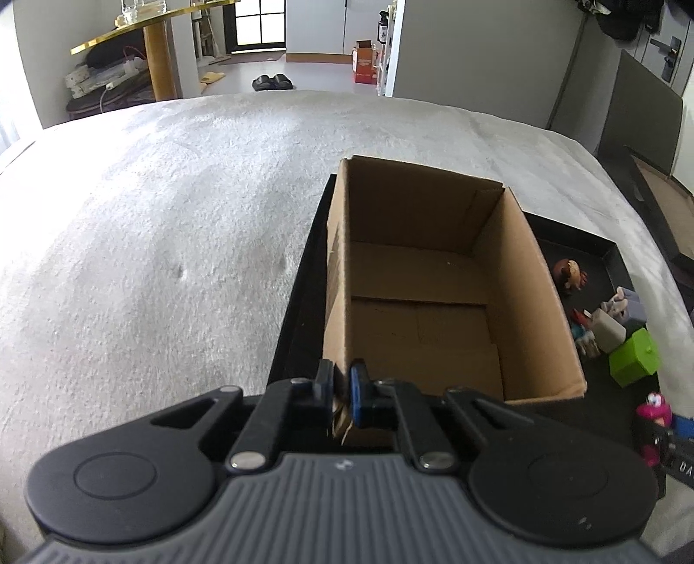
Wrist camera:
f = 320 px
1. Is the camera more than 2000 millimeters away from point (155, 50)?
No.
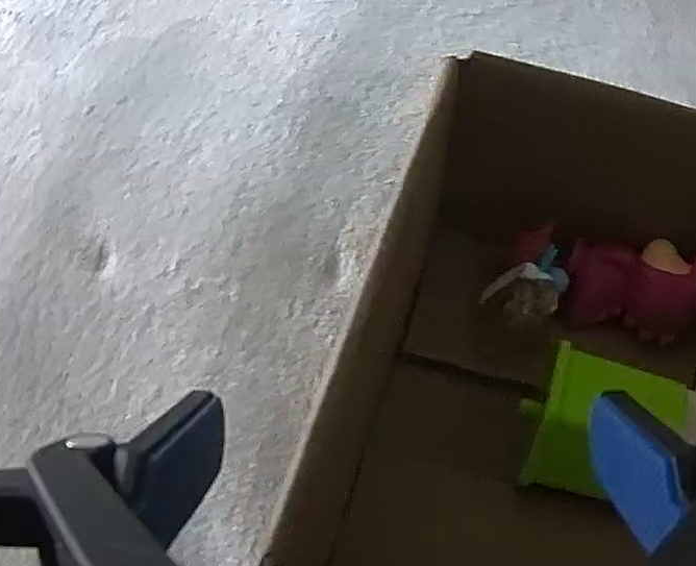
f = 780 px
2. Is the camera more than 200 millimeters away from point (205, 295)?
Yes.
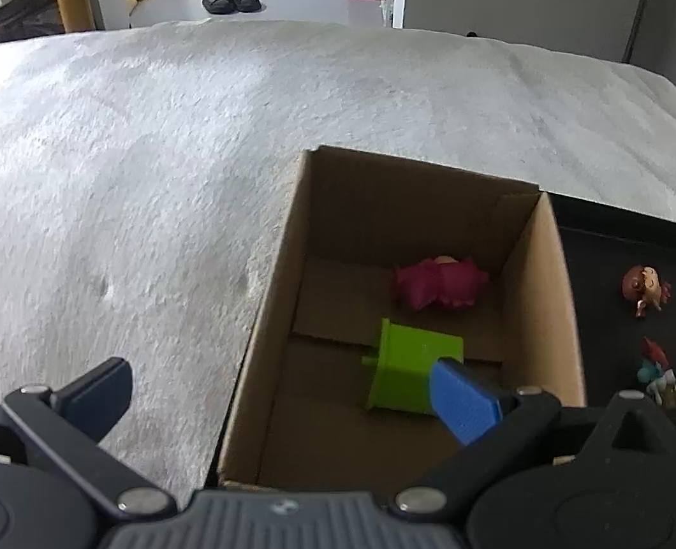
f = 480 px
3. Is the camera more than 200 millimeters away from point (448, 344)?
Yes.
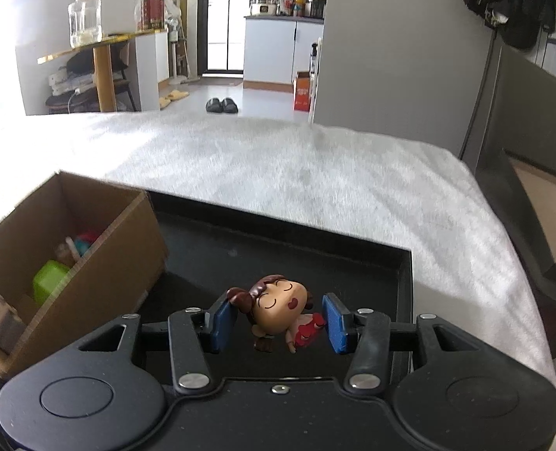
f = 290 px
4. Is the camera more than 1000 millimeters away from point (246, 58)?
Yes.
